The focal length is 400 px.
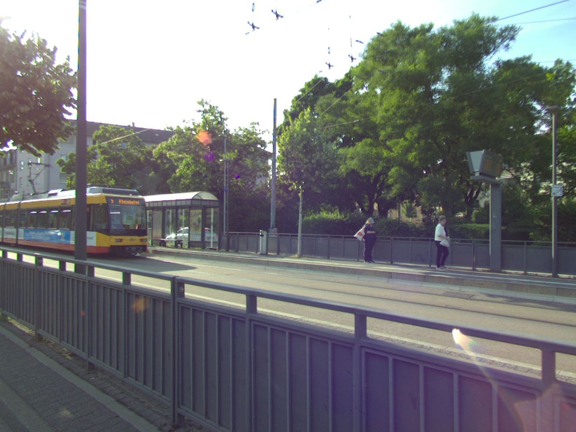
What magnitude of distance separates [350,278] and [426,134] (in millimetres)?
10641

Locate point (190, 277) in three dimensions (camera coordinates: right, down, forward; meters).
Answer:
(-3.00, 1.84, 12.55)

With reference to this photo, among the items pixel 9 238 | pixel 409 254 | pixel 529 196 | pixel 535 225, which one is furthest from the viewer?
pixel 529 196

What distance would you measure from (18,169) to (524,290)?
83.2 meters

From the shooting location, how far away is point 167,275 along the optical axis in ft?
42.8

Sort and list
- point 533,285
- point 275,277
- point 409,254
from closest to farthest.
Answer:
point 533,285 → point 275,277 → point 409,254

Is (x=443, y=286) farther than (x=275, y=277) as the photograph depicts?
No

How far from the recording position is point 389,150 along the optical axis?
24.7 meters

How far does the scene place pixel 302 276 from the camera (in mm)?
12950

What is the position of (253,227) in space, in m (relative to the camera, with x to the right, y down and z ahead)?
(-2.73, 0.88, 32.16)

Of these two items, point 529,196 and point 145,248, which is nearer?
point 145,248

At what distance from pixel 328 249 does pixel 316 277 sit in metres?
3.91

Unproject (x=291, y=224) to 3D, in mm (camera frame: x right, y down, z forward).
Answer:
(274, 723, 33849)

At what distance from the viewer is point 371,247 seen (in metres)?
14.7

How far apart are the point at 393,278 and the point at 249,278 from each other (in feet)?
14.1

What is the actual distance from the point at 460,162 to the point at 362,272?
13.0 metres

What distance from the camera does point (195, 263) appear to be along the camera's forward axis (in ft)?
56.4

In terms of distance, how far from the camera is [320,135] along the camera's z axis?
16561 millimetres

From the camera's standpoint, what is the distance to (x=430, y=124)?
62.0ft

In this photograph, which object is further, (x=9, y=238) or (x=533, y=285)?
(x=9, y=238)

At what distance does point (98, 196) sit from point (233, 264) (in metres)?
7.48

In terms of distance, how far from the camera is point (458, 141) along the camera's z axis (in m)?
20.4

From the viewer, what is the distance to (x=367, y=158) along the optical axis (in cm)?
2308
